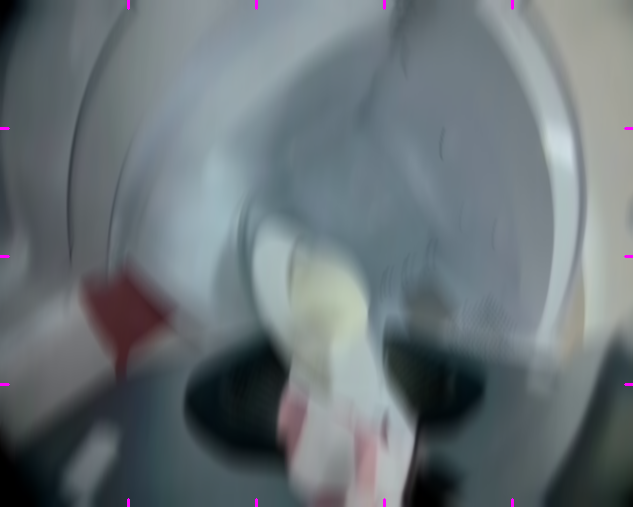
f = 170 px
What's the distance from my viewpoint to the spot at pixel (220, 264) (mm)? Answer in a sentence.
From the viewpoint of this photo, the spot at pixel (220, 264) is 114 mm away.

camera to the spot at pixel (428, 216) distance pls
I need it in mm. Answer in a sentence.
From the lens, the spot at pixel (428, 216) is about 291 mm away.

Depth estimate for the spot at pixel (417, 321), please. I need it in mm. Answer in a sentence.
The range from the camera to the spot at pixel (417, 321) is 230 mm.

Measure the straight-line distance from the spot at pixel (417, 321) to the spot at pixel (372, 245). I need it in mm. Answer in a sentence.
The 3D distance between the spot at pixel (417, 321) and the spot at pixel (372, 245) comes to 167 mm.

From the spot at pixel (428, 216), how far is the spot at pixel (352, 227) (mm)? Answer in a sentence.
Measured point to point, the spot at pixel (428, 216) and the spot at pixel (352, 227) are 150 mm apart.

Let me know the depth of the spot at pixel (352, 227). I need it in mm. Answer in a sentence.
The estimated depth of the spot at pixel (352, 227) from the camera is 327 mm.

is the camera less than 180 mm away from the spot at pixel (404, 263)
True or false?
False

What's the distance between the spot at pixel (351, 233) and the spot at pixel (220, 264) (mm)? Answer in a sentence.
The actual distance between the spot at pixel (351, 233) and the spot at pixel (220, 264) is close to 260 mm.

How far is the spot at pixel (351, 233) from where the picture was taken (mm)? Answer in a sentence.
The distance between the lens and the spot at pixel (351, 233) is 332 mm.

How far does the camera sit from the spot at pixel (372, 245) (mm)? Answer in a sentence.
In camera coordinates, the spot at pixel (372, 245) has a depth of 340 mm.

